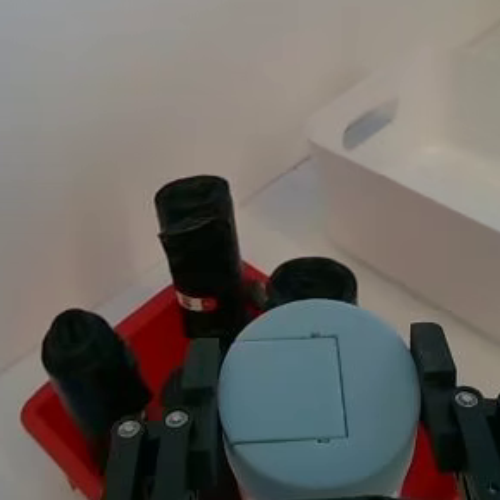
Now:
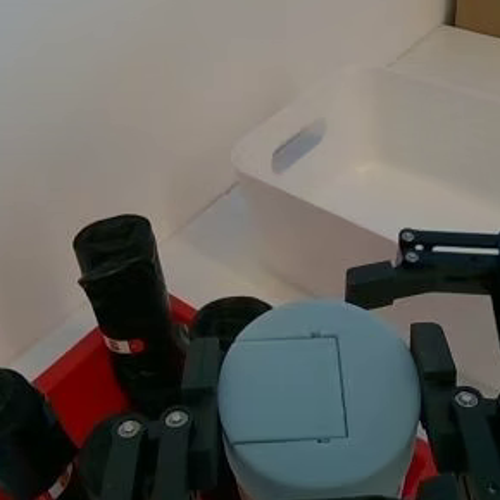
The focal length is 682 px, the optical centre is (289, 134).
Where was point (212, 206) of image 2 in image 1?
[280, 179]
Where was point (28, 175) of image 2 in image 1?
[109, 135]
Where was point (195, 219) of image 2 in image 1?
[263, 192]
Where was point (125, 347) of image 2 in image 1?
[197, 304]
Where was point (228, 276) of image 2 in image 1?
[294, 248]
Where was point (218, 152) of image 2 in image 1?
[288, 127]
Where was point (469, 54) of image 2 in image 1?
out of view
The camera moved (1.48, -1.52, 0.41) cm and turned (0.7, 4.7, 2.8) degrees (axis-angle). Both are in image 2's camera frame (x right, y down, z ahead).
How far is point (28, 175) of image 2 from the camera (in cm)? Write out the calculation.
In image 1: (109, 135)
Lens distortion: small
Corrected for the turn = (109, 135) rotated by (-0.7, -4.7, -2.8) degrees = (48, 154)
Shift in y = 154 - 175 = -21 px
Pixels from centre = 154 - 134 = 20 px
Depth = (focal length × move down - pixels from centre × move ahead) / shift = (682 × (-1.52) - 20 × 0.41) / (-21) = (-1036.64 - 8.2) / (-21) = -1044.84 / (-21) = 49.8 cm
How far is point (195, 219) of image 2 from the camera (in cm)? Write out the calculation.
In image 1: (263, 192)
Lens distortion: small
Corrected for the turn = (263, 192) rotated by (-0.7, -4.7, -2.8) degrees = (210, 203)
Shift in y = 203 - 219 = -16 px
Pixels from centre = 203 - 134 = 69 px
Depth = (focal length × move down - pixels from centre × move ahead) / shift = (682 × (-1.52) - 69 × 0.41) / (-16) = (-1036.64 - 28.29) / (-16) = -1064.93 / (-16) = 66.6 cm
